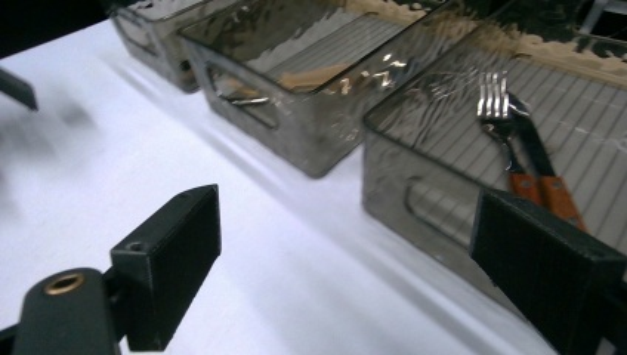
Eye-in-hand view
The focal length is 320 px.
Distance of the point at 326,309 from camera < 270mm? Yes
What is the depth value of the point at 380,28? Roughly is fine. 384mm
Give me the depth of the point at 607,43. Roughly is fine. 276mm
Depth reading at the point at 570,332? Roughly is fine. 63mm
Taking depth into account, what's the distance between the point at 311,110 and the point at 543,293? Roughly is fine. 149mm
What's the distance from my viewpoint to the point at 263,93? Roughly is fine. 212mm
